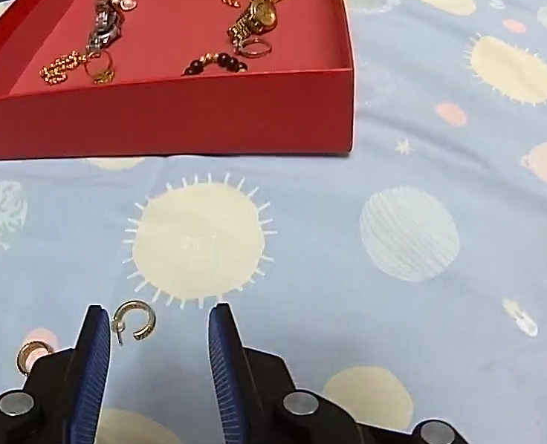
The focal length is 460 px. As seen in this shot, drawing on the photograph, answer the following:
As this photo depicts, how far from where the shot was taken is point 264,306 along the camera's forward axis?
0.598ft

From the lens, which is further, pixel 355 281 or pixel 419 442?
pixel 355 281

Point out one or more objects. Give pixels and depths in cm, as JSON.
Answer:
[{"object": "bench cloth", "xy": [492, 177], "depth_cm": 21.1}]

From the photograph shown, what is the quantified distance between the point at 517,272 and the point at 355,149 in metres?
0.100

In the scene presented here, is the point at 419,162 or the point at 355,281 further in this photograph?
the point at 419,162

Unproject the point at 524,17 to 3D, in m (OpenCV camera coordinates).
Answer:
(0.208, -0.150, 0.296)

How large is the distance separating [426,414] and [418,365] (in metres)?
0.019

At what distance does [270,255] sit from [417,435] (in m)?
0.127

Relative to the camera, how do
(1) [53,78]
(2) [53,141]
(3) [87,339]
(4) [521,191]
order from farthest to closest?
(1) [53,78], (2) [53,141], (4) [521,191], (3) [87,339]

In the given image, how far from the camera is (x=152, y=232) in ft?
0.674

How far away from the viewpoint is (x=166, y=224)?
0.208 metres

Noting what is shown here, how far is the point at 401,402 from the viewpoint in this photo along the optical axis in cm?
15.6

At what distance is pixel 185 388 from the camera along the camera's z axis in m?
0.163

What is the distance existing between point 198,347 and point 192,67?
0.564ft

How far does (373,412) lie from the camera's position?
155 millimetres

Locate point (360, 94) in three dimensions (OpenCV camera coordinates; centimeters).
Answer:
(5.1, -7.0, 24.9)

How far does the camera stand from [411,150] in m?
0.224

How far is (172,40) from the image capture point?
0.297 meters
